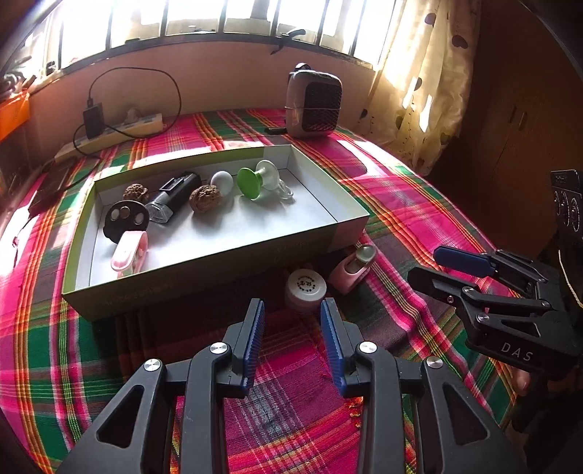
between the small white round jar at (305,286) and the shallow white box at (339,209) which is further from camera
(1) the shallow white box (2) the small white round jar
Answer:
(1)
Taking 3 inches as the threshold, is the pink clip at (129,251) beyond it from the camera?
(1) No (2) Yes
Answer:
(2)
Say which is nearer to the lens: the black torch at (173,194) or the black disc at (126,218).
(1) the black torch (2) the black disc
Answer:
(2)
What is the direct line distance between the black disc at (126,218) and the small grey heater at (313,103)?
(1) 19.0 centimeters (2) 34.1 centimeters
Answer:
(2)
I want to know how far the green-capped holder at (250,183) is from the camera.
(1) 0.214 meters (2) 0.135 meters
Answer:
(1)
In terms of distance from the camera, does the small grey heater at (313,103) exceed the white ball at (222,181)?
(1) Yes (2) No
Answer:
(1)
